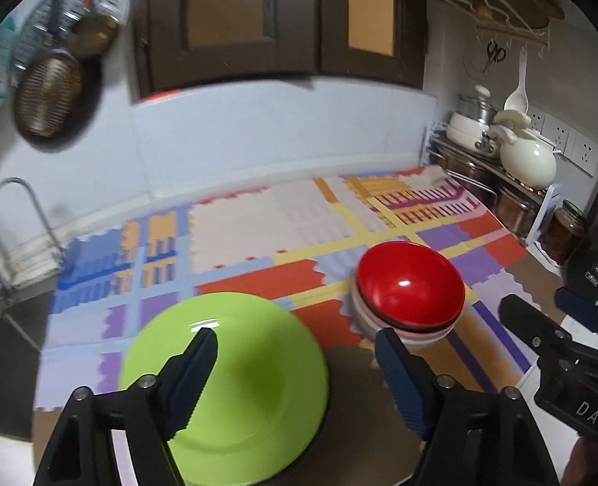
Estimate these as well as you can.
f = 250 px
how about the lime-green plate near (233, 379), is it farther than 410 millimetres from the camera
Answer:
no
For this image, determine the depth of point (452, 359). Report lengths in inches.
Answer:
Point (452, 359) sits about 9.7 inches away.
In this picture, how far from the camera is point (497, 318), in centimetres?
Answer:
The camera is 28.7 centimetres from point (497, 318).
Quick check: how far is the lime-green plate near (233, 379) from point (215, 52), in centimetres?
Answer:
54.5 centimetres
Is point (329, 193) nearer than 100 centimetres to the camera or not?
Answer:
yes
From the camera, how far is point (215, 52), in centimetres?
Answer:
Approximately 37.4 centimetres.
